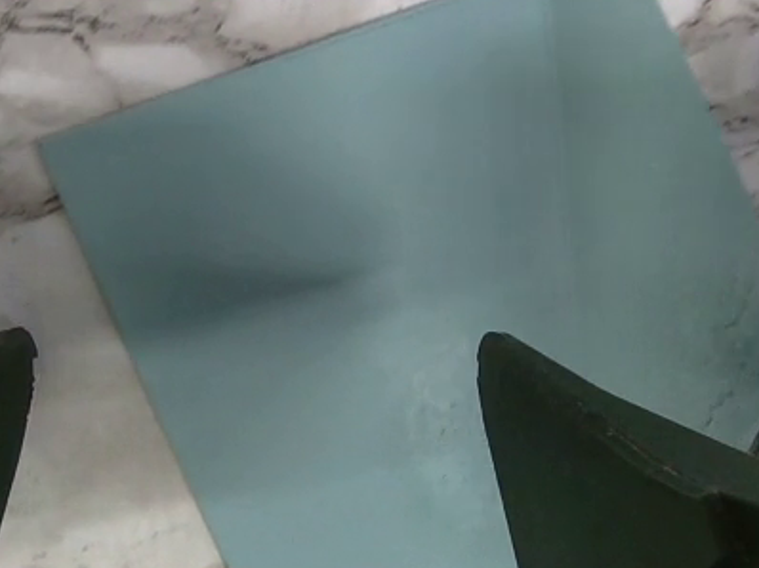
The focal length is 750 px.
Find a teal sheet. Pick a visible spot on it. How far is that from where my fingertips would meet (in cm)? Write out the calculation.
Where the fingertips would meet: at (254, 350), depth ≈ 14.9 cm
Teal sheet: at (309, 225), depth ≈ 16.5 cm
Forward = object depth − fingertip depth = 16.5 − 14.9 = 1.6 cm
Right of the fingertips ≈ 1.1 cm
Down from the fingertips ≈ -2.5 cm
Straight-line distance = √(forward² + right² + down²) = √(1.6² + 1.1² + (-2.5)²) = 3.2 cm
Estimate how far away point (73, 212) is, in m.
0.15
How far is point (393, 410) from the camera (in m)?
0.20
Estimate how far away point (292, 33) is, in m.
0.15
